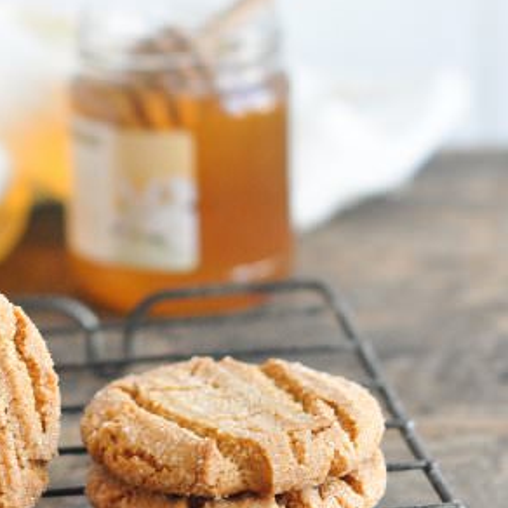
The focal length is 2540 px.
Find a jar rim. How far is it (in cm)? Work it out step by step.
Position in the image: (181, 30)
Edge pixels: (77, 39), (279, 42)
Size in pixels = sqrt((279 - 77)^2 + (42 - 39)^2) = 202 px
Actual size ≈ 6.6 cm
Depth = focal length * actual size / size in pixels = 2540 * 6.6 / 202 = 83.0 cm
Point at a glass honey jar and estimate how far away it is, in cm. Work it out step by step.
Position in the image: (176, 160)
Edge pixels: (180, 25), (180, 310)
Size in pixels = 310 - 25 = 285 px
Actual size ≈ 9.4 cm
Depth = focal length * actual size / size in pixels = 2540 * 9.4 / 285 = 83.8 cm
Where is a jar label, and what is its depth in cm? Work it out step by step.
Position in the image: (134, 197)
Edge pixels: (100, 120), (167, 270)
Size in pixels = sqrt((167 - 100)^2 + (270 - 120)^2) = 164 px
Actual size ≈ 5.4 cm
Depth = focal length * actual size / size in pixels = 2540 * 5.4 / 164 = 83.6 cm
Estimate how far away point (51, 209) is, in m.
0.96
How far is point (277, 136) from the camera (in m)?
0.84
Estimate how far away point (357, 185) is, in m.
0.94
